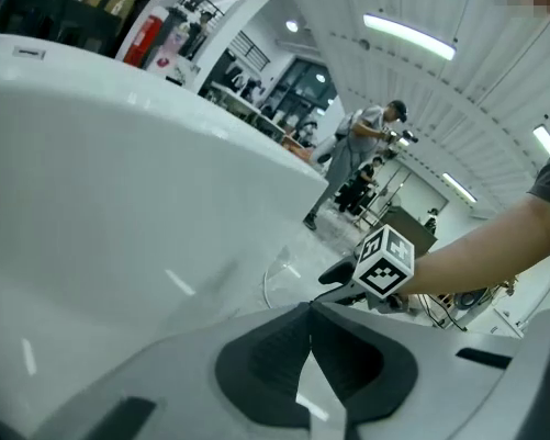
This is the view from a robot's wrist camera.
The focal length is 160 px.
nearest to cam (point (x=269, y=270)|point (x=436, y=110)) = point (x=269, y=270)
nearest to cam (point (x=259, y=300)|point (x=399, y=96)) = point (x=259, y=300)
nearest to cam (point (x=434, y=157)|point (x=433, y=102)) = point (x=433, y=102)
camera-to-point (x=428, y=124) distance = 2.4m
